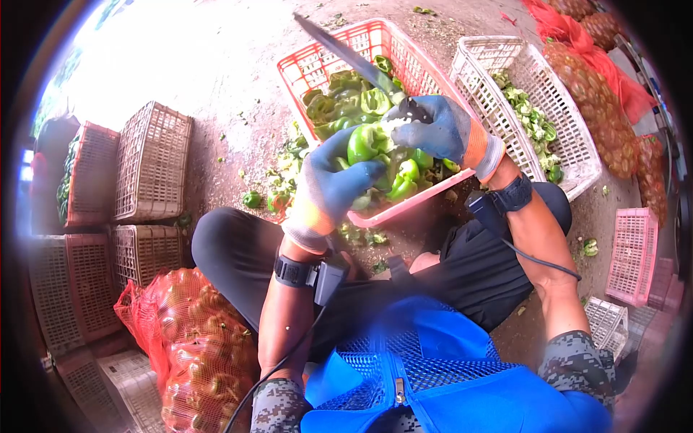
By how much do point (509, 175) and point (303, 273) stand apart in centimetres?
28.4

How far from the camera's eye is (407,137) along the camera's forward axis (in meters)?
0.22

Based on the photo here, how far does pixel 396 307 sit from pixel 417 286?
0.178ft

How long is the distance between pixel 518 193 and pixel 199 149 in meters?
1.10

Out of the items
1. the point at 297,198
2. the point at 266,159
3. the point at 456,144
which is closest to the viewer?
the point at 456,144

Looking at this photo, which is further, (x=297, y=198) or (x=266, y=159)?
(x=266, y=159)

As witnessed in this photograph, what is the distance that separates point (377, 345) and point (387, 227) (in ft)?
1.38

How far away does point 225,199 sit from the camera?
75.1cm

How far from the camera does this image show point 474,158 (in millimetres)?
219

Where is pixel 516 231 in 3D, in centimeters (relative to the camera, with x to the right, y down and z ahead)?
(23.2, 0.1, 25.5)

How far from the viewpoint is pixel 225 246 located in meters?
0.29

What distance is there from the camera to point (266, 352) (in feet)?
0.93

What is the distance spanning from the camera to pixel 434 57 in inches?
26.08

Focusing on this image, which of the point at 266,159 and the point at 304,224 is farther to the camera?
the point at 266,159

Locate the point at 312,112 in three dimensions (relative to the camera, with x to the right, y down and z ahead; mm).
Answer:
(-112, -319, 529)

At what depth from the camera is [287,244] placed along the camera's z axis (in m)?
0.26

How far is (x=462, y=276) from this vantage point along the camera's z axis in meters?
0.33

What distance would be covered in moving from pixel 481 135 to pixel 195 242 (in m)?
0.42

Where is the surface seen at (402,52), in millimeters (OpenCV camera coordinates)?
(135, -500, 459)

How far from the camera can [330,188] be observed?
22.3cm

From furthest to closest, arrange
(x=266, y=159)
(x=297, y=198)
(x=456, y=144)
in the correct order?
(x=266, y=159) > (x=297, y=198) > (x=456, y=144)

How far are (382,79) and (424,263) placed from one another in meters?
0.61
